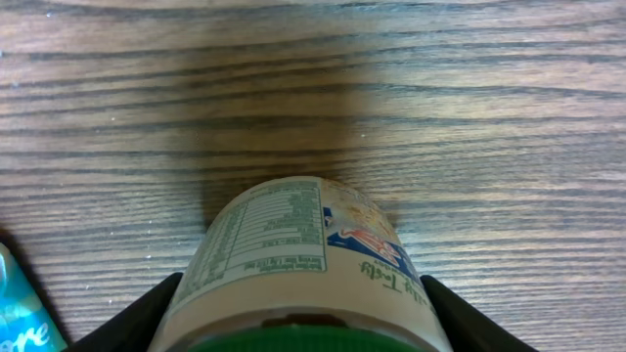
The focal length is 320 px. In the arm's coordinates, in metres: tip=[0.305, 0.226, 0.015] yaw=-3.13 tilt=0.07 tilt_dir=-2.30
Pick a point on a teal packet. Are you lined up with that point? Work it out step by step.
Teal packet: pixel (29, 332)
Going straight down, the gripper lands at: (307, 247)
Offset right in the image ≈ -0.100 m
Offset up in the image ≈ -0.028 m
Image right, in the arm's axes = (cos(yaw), sin(yaw)) = (cos(-3.13), sin(-3.13)) = (-1.000, -0.012)
Image up, in the arm's axes = (-sin(yaw), cos(yaw)) = (0.012, -1.000)
Move = offset right · image right + offset up · image up = -0.100 · (-1.000, -0.012) + (-0.028) · (0.012, -1.000) = (0.100, 0.029) m
New position = tip + move = (0.305, 0.226) + (0.100, 0.029) = (0.405, 0.255) m
Length of the move = √(0.100² + 0.029²) = 0.104 m
Lined up (within 0.02 m)? 0.104 ≥ 0.02, so no
